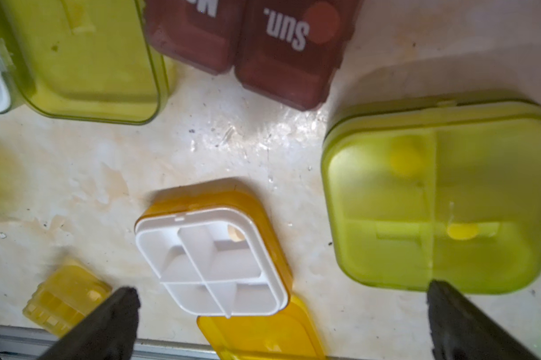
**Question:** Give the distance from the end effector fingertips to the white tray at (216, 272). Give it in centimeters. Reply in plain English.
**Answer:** 5.9 cm.

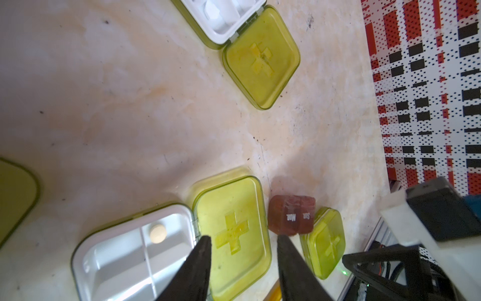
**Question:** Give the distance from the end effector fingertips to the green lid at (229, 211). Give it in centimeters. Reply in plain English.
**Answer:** 6.7 cm.

